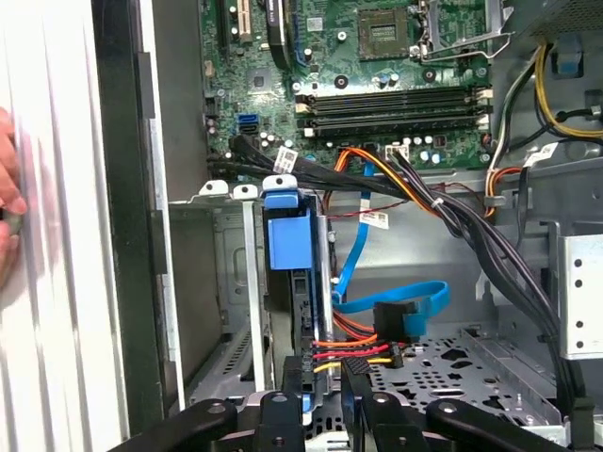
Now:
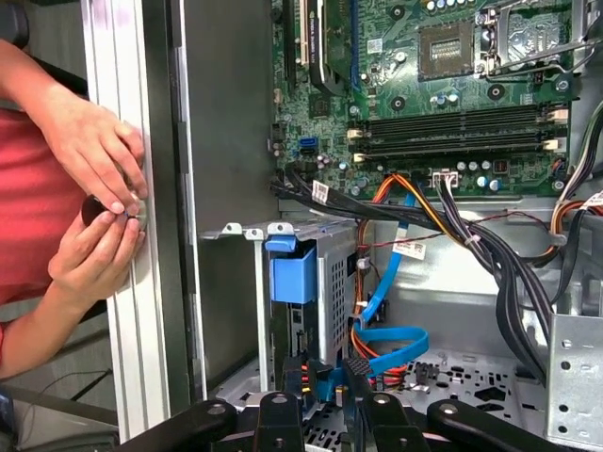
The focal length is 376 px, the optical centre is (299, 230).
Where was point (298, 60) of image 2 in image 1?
[234, 31]
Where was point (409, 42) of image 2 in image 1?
[349, 24]
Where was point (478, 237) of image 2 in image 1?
[441, 200]
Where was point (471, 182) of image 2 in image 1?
[413, 157]
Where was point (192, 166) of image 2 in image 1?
[159, 111]
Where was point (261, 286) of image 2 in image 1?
[253, 256]
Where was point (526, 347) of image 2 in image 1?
[517, 287]
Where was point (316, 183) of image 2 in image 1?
[282, 150]
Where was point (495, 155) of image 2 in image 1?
[433, 132]
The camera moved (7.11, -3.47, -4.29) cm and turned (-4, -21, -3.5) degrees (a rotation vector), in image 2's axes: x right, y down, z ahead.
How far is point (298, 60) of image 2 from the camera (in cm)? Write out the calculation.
Match in image 1: (234, 31)
Lens distortion: small
Corrected for the turn = (234, 31) rotated by (4, 21, 3.5) degrees = (387, -6)
Parallax in x = 387 - 298 = 89 px
Pixels from centre = 387 - 299 = 88 px
Depth = (focal length × move right - pixels from centre × move ahead) / parallax = (376 × 7.11 - 88 × (-4.29)) / 89 = (2673.36 - (-377.52)) / 89 = 3050.88 / 89 = 34.3 cm
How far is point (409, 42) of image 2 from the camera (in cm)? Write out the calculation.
Match in image 1: (349, 24)
Lens distortion: small
Corrected for the turn = (349, 24) rotated by (4, 21, 3.5) degrees = (527, -35)
Parallax in x = 527 - 409 = 118 px
Pixels from centre = 527 - 299 = 228 px
Depth = (focal length × move right - pixels from centre × move ahead) / parallax = (376 × 7.11 - 228 × (-4.29)) / 118 = (2673.36 - (-978.12)) / 118 = 3651.48 / 118 = 30.9 cm
